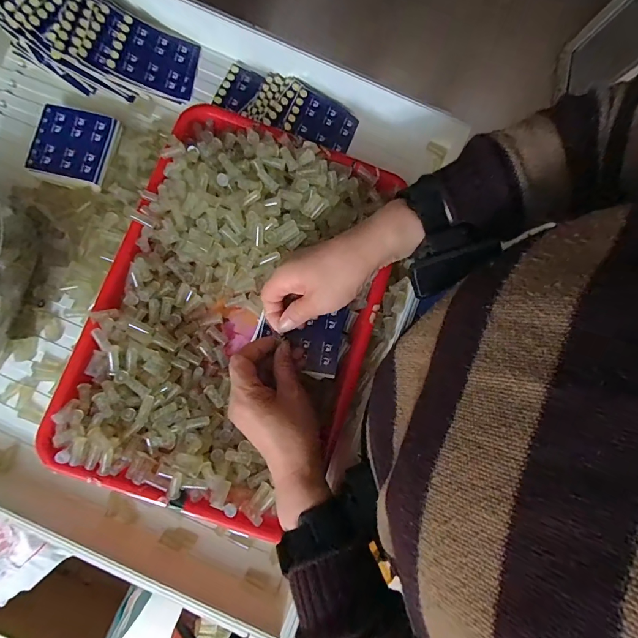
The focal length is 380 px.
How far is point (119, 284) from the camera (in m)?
0.352
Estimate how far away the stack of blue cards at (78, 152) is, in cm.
41.9
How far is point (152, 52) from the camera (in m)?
0.443
